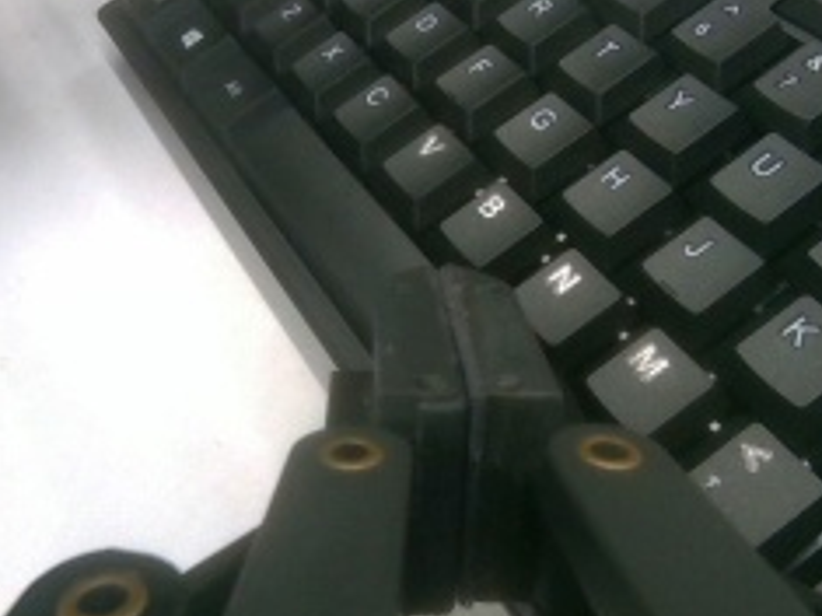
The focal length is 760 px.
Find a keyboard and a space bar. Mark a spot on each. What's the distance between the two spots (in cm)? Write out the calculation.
Keyboard: at (564, 75), depth ≈ 14.3 cm
Space bar: at (351, 246), depth ≈ 13.9 cm
Difference in the image plane ≈ 5.2 cm
Depth difference = 14.3 − 13.9 = 0.4 cm
Total distance = √(difference in the image plane² + depth difference²) = √(5.2² + 0.4²) = 5.2 cm
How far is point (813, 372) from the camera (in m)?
0.104
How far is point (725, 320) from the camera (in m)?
0.113
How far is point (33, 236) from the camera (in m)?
0.187
